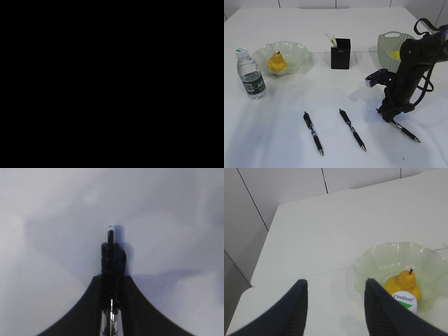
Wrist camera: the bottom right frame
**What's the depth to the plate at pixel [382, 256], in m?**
0.522 metres

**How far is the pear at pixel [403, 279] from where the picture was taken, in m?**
0.392 metres

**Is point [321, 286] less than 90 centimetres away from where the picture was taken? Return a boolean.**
True

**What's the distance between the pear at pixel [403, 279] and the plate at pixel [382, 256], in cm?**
13.7 centimetres

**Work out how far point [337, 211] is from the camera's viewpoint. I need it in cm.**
85.3 centimetres

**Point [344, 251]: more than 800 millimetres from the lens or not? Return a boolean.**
False

